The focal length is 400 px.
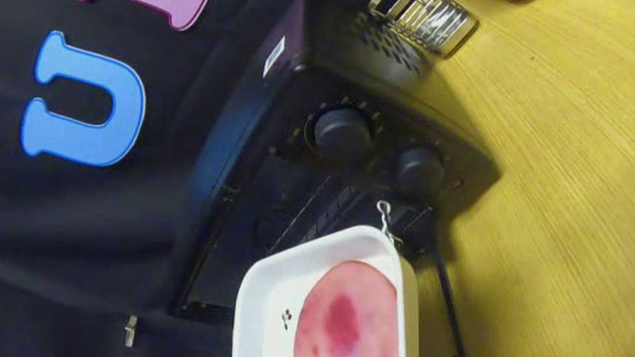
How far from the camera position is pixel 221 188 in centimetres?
28.9

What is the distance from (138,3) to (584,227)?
0.854 metres

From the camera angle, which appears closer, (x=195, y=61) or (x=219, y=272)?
(x=219, y=272)

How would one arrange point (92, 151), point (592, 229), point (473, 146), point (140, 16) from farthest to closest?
point (92, 151) → point (140, 16) → point (473, 146) → point (592, 229)

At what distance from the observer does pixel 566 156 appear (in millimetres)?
254

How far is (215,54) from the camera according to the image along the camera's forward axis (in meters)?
0.787

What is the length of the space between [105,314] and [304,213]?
90.9 cm

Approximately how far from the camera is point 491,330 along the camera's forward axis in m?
0.252

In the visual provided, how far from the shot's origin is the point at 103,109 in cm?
83.0

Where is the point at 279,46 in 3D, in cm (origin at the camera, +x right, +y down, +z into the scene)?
(-3.4, -11.8, 30.3)

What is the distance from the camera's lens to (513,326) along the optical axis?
0.775 feet

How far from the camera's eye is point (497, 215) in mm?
295

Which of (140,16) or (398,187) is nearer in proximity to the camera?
(398,187)

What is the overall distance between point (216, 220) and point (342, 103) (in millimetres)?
143

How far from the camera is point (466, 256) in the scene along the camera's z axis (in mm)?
308

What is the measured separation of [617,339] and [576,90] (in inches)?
8.55

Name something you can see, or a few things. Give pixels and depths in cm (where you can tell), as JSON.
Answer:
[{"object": "small wire rack", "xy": [425, 11]}, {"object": "white square tray", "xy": [258, 351]}, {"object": "black toaster oven", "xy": [339, 142], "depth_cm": 24.9}]

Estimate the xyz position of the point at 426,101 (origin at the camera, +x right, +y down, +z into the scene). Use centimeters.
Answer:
(7.8, -6.7, 28.8)
